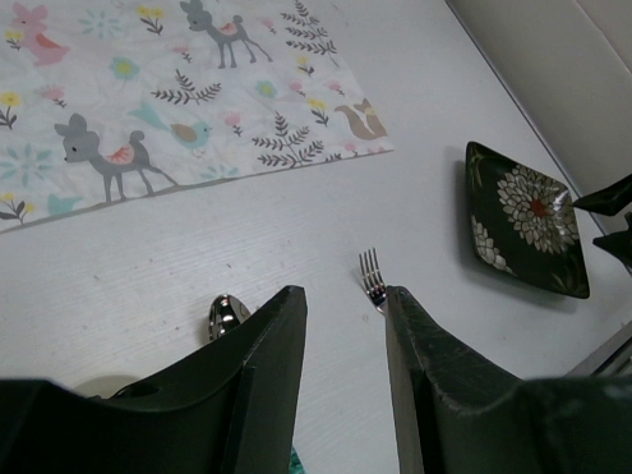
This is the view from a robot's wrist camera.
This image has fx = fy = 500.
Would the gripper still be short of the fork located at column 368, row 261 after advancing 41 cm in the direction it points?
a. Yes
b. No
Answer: b.
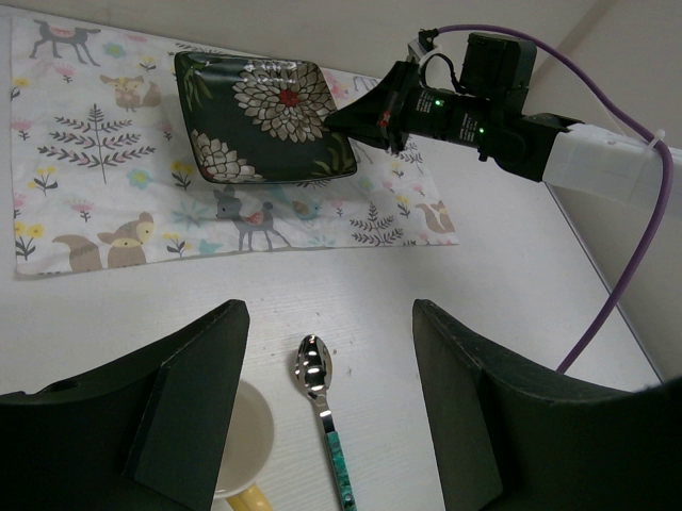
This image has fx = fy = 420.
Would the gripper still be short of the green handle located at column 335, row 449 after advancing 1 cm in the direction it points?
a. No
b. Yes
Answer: b.
